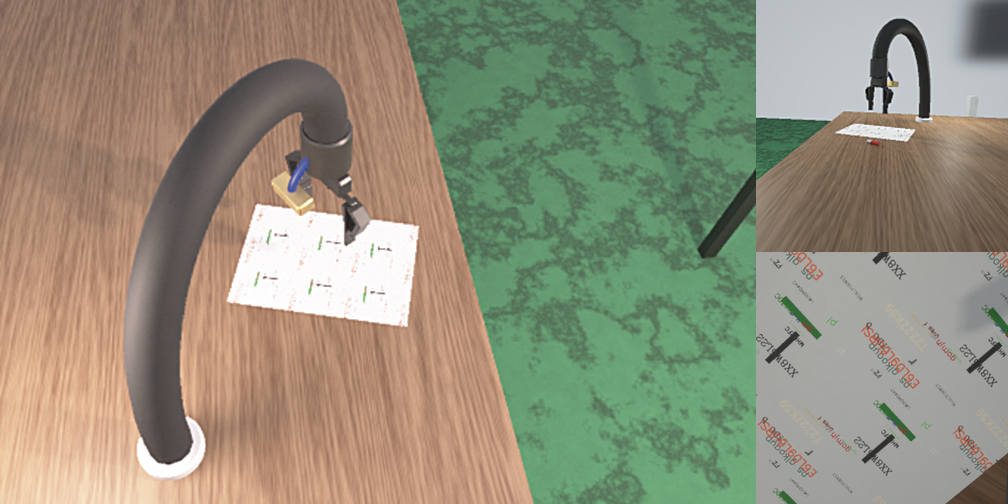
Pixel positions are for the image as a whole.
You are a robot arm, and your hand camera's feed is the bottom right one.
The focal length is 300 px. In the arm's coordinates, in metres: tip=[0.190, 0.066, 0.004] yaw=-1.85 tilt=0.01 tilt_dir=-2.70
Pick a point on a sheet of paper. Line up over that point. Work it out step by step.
Sheet of paper: pixel (863, 366)
Going straight down, the gripper lands at: (861, 418)
Gap right in the picture: about 0.001 m
Gap up in the picture: about 0.035 m
Picture right, in the arm's axes = (cos(yaw), sin(yaw)) = (cos(-1.85), sin(-1.85)) = (-0.276, -0.961)
Picture up, in the arm's axes = (-sin(yaw), cos(yaw)) = (0.961, -0.276)
Move = gap right * picture right + gap up * picture up = 0.001 * (-0.276, -0.961) + 0.035 * (0.961, -0.276) = (0.033, -0.011) m
New position = tip + move = (0.190, 0.066) + (0.033, -0.011) = (0.223, 0.055) m
Length of the move = sqrt(0.033^2 + (-0.011)^2) = 0.035 m
Already lined up (within 0.02 m)? 0.035 >= 0.02, so no
